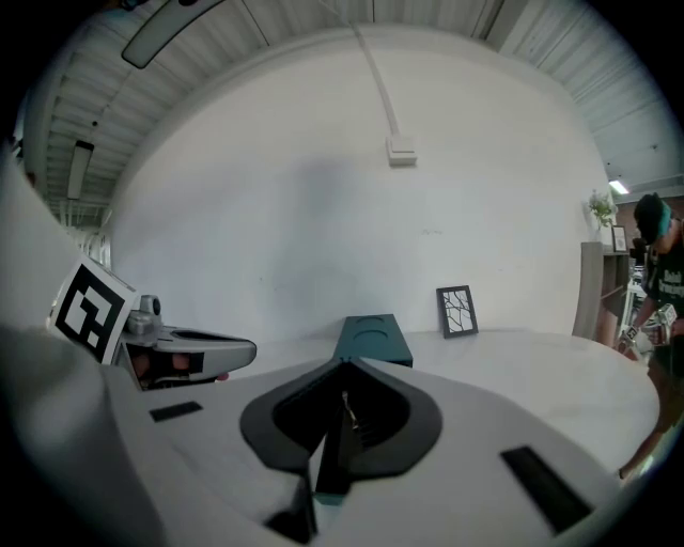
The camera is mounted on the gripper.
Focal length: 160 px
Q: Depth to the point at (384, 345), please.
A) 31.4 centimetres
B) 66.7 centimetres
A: A
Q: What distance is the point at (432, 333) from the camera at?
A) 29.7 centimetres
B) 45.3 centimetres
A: B
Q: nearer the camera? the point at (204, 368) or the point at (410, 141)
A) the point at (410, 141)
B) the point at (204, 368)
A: B
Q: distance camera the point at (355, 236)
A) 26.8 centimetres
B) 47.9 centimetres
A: B
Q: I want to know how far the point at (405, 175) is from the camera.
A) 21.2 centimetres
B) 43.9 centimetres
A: B
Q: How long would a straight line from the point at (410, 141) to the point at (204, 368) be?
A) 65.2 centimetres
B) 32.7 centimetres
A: A
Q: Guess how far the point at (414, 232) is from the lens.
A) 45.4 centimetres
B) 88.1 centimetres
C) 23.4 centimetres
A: A
